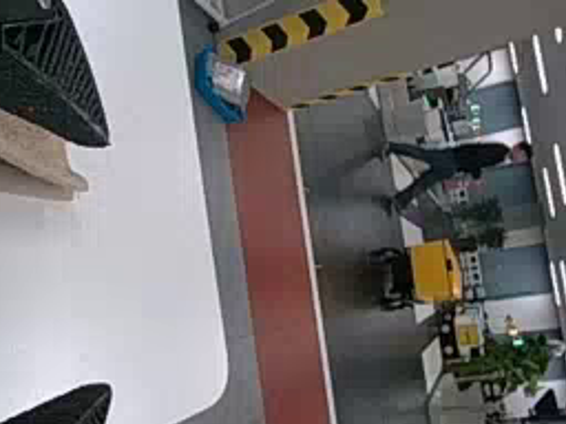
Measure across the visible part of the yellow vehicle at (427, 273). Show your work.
Real size ~ 71.7 cm
Edge pixels: (386, 279), (460, 269)
Size in the image = sqrt((460 - 386)**2 + (279 - 269)**2) = 75 px
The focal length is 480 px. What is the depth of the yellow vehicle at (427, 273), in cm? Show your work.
Distance from the camera = focal length * real size / size in the image = 480 * 71.7 / 75 = 458.9 cm
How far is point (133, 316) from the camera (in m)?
0.369
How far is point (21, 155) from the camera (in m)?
0.265
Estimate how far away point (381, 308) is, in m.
4.743
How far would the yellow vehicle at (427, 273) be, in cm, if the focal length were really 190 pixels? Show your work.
Distance from the camera = focal length * real size / size in the image = 190 * 71.7 / 75 = 181.6 cm
